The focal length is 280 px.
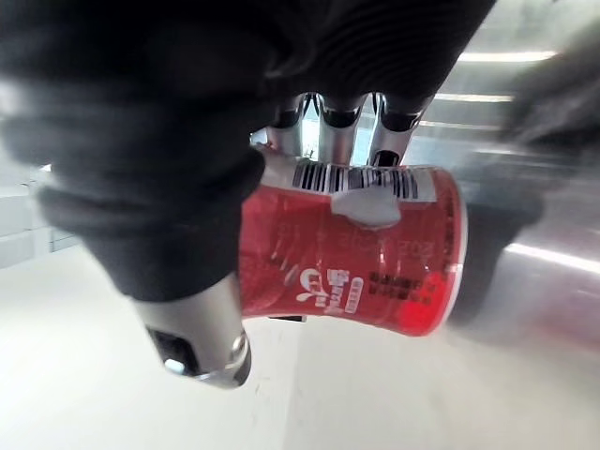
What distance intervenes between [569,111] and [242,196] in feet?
0.689

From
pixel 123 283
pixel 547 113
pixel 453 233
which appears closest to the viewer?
pixel 123 283

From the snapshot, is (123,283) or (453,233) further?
(453,233)

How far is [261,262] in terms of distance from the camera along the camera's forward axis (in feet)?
0.324

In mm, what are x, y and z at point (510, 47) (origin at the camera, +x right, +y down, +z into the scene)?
(141, -122, 183)

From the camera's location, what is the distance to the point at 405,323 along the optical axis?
106 mm

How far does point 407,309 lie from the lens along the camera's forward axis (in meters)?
0.103

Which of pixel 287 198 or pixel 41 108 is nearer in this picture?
pixel 41 108

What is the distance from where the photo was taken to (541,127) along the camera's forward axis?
7.12 inches

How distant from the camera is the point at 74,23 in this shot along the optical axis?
0.118 feet

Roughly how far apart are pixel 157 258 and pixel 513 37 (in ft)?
0.806

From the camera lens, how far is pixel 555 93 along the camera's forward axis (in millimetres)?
168

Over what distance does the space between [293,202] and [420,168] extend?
0.052m

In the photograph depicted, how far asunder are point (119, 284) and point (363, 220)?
0.249 ft

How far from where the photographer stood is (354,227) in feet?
0.331

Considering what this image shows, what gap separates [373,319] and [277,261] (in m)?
0.043

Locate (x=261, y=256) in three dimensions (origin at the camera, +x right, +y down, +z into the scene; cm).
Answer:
(-1.1, 0.7, 9.9)

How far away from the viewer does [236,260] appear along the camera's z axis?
7.3cm

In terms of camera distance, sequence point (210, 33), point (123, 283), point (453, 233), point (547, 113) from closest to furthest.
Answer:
point (210, 33), point (123, 283), point (453, 233), point (547, 113)

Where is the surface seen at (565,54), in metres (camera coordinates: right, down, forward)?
(0.155, -0.103, 0.158)

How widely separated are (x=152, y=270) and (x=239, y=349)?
0.039m

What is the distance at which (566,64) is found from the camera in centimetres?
15.9

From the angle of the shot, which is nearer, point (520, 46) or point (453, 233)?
point (453, 233)
